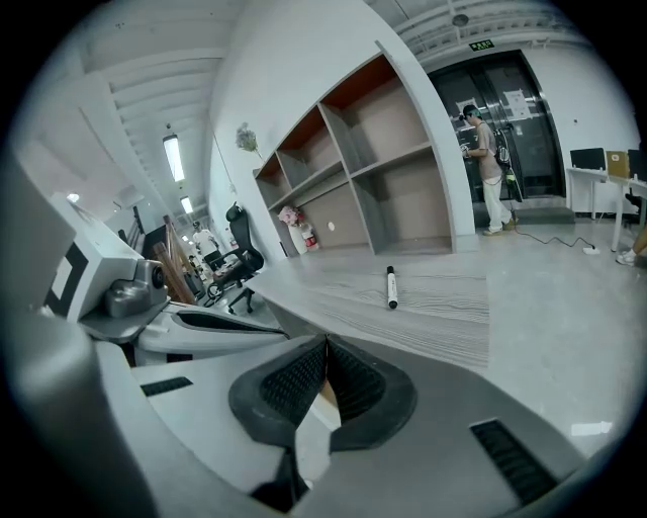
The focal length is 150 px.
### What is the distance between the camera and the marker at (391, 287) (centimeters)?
Approximately 29.7 centimeters.

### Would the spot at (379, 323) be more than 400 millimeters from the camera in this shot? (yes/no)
no

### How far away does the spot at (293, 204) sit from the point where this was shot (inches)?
I'd say 34.2 inches.

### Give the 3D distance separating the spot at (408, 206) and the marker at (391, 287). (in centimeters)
approx 33.8 centimeters

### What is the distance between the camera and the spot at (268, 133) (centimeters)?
Close to 75.0 centimeters.

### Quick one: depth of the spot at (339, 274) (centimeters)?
47.7 centimeters or so.

